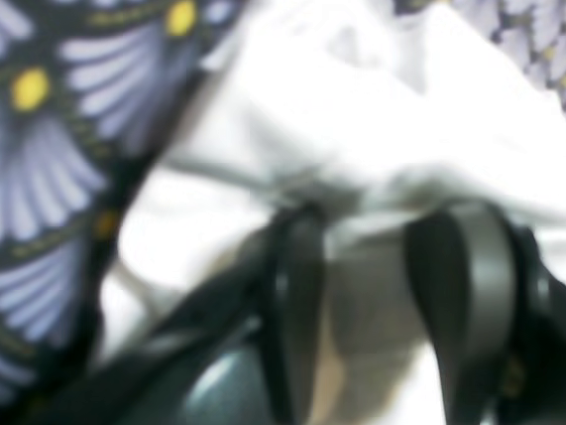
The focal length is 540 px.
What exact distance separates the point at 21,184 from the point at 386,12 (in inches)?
3.71

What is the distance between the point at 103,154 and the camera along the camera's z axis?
0.348 ft

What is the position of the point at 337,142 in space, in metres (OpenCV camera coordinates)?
(0.010, -0.013, 0.100)

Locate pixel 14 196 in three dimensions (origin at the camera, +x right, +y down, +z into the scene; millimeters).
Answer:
(-43, -2, 98)

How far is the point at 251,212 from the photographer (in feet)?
0.355

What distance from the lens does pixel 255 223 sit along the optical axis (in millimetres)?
109

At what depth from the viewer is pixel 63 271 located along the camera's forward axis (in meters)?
0.110

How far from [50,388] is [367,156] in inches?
2.99

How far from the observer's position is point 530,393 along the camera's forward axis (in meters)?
0.080

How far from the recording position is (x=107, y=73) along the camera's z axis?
0.101m

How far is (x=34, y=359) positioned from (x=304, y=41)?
80 millimetres

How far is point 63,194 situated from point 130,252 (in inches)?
0.58

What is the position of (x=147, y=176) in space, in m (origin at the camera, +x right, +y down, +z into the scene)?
(-0.024, -0.006, 0.105)

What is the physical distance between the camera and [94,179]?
4.20 inches

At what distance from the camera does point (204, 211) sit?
10.5 cm

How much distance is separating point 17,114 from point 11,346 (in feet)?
0.140

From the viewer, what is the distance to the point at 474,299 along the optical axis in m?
0.082

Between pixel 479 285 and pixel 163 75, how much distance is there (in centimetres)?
6.8
